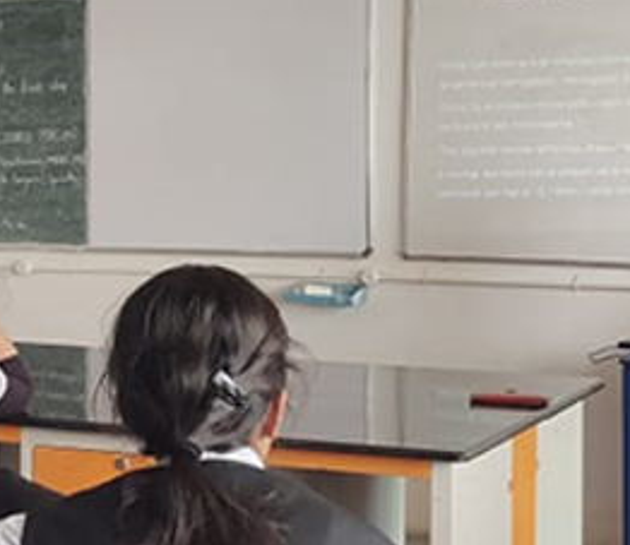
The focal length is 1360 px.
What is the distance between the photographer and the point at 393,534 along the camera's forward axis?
3023mm

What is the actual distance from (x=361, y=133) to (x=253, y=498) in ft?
12.0

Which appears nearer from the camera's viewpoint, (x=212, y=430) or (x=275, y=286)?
(x=212, y=430)

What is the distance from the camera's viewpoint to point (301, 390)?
2.73 meters

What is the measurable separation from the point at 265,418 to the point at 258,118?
3750mm

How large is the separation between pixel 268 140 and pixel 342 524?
3788 mm

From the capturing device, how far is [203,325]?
4.71ft

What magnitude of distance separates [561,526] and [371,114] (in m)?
2.38

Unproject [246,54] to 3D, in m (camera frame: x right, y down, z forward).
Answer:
(-0.25, -0.82, 5.16)

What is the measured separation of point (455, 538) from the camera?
237 cm

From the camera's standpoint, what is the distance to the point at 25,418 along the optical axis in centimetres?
280

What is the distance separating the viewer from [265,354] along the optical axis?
4.82ft

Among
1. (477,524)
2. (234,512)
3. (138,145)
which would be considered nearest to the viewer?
(234,512)

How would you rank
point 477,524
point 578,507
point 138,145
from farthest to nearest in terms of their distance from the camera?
point 138,145
point 578,507
point 477,524

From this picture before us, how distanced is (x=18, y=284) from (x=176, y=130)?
980mm

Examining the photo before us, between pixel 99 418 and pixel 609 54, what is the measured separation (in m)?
2.54

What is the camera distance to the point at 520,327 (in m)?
4.79

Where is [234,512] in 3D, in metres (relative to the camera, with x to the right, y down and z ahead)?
(-0.08, 0.24, 1.37)

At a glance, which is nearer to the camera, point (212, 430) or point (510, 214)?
point (212, 430)

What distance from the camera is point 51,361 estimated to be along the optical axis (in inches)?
138

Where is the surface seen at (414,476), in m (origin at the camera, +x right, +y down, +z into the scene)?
(0.18, 0.36, 2.42)

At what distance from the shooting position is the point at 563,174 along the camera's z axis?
4.68m

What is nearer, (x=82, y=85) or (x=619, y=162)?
(x=619, y=162)
